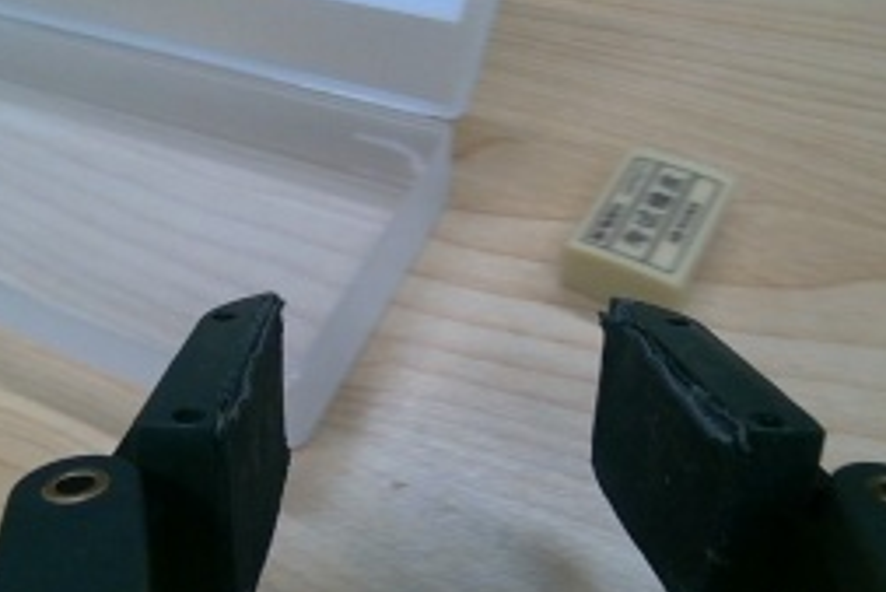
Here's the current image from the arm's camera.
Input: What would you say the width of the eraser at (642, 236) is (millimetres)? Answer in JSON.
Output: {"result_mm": 21}
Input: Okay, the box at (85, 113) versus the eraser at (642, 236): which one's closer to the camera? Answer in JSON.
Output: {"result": "eraser"}
